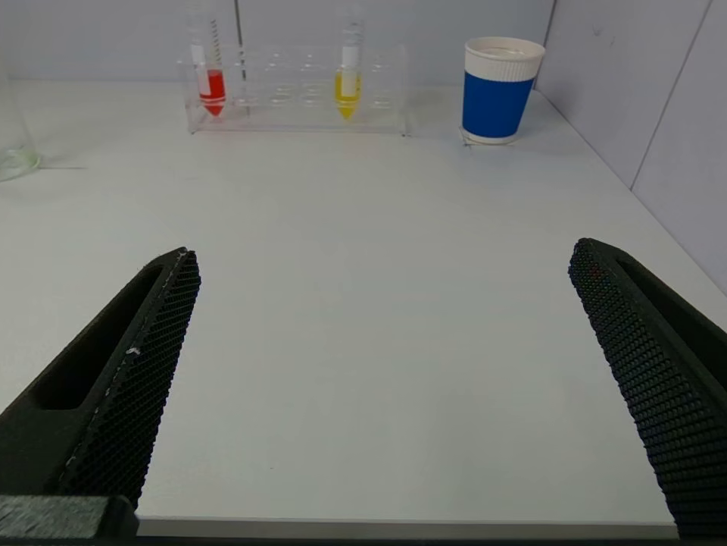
<question>Jaw opening for the blue-and-white paper cup?</question>
<answer>About 0.063m across.</answer>
<question>the depth at the blue-and-white paper cup?</question>
<answer>Close to 0.456m.</answer>
<question>What's the end-to-end length of the blue-and-white paper cup?</question>
<answer>I'd say 0.108m.</answer>
